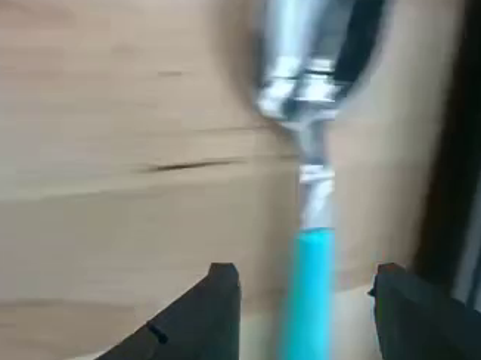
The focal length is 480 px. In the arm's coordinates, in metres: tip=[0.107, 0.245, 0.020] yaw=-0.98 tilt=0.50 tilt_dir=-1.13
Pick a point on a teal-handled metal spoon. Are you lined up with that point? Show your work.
Teal-handled metal spoon: pixel (310, 165)
Going straight down, the gripper lands at: (256, 231)
Error right in the image: about 0.014 m
Error up in the image: about 0.018 m
Image right, in the arm's axes = (cos(yaw), sin(yaw)) = (cos(-0.98), sin(-0.98)) = (0.557, -0.830)
Image up, in the arm's axes = (-sin(yaw), cos(yaw)) = (0.830, 0.557)
Move = error right * image right + error up * image up = 0.014 * (0.557, -0.830) + 0.018 * (0.830, 0.557) = (0.023, -0.002) m
Target = tip + move = (0.107, 0.245) + (0.023, -0.002) = (0.130, 0.243) m
Length of the move = sqrt(0.023^2 + (-0.002)^2) = 0.023 m
Lined up (within 0.02 m)? 0.023 >= 0.02, so no
